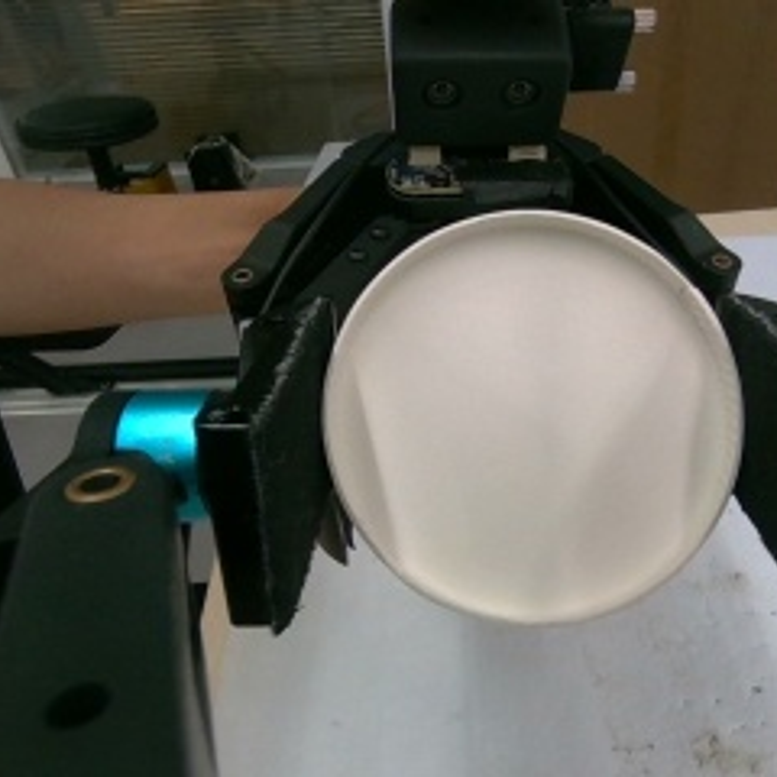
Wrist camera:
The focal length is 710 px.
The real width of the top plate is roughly 5.2cm.
